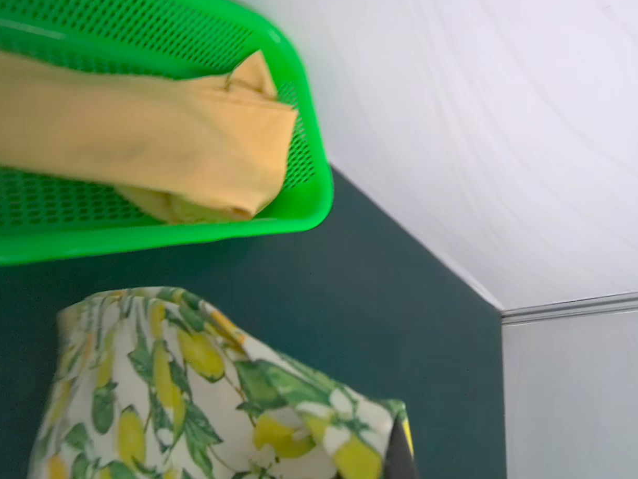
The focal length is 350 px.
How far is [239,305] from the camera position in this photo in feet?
1.457

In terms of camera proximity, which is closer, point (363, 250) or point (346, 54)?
point (346, 54)

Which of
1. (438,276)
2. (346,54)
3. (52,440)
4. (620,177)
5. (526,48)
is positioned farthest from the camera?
(438,276)

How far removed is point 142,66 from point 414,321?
54.2 cm

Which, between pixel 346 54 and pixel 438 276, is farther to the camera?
pixel 438 276

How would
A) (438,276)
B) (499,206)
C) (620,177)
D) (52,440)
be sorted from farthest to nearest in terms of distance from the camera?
(438,276), (499,206), (620,177), (52,440)

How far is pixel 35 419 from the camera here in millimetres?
320

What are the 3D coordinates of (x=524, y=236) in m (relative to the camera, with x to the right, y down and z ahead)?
(0.408, -0.005, 0.640)

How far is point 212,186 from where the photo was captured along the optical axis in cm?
38.9

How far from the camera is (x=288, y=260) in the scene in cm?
50.5

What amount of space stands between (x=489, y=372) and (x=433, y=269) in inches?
10.68

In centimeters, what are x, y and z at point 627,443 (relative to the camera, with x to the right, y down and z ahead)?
(60.6, 37.6, 60.7)

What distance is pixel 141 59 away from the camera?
429 millimetres

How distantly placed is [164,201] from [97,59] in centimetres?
16.4

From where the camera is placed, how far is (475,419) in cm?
67.9

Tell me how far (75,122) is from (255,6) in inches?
8.65

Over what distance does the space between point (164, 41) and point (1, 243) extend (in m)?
0.262

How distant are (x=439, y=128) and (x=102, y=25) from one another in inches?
16.06

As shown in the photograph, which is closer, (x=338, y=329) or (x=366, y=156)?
(x=338, y=329)

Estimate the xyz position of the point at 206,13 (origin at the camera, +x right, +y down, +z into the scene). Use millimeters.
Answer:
(-117, -228, 399)

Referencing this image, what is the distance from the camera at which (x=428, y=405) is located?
60.3 centimetres

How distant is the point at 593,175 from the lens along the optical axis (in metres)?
0.481

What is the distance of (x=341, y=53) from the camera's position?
433mm
